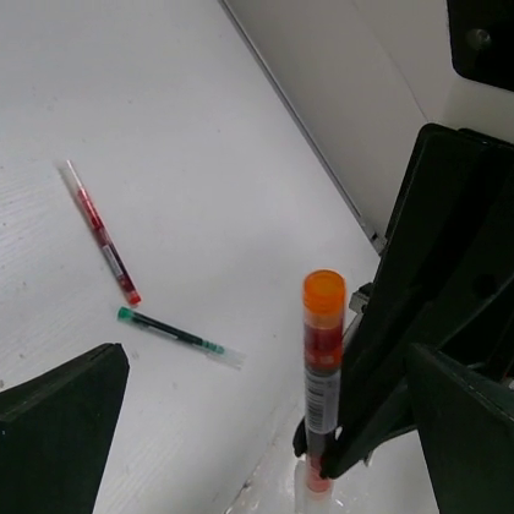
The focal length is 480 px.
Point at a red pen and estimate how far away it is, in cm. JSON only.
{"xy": [104, 241], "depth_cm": 42.6}
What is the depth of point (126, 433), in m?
0.388
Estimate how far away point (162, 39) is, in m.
0.581
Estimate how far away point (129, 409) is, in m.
0.396
